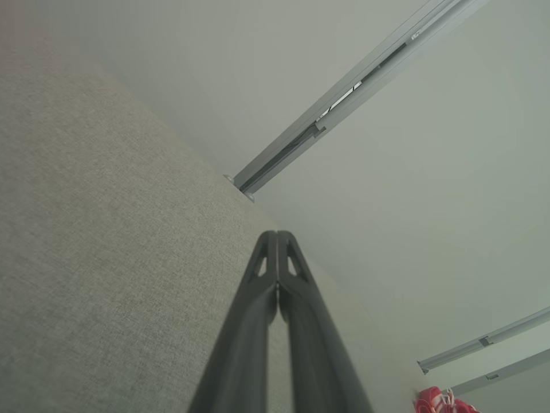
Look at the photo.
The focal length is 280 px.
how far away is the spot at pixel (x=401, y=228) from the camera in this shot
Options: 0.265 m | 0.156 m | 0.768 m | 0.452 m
0.768 m
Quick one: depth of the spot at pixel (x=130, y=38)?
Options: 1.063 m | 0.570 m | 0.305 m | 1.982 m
0.570 m
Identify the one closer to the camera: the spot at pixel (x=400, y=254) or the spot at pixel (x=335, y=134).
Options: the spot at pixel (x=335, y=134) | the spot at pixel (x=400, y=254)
the spot at pixel (x=335, y=134)
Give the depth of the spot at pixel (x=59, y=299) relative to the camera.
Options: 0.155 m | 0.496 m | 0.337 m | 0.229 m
0.155 m
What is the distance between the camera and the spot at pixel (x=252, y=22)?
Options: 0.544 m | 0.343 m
0.544 m
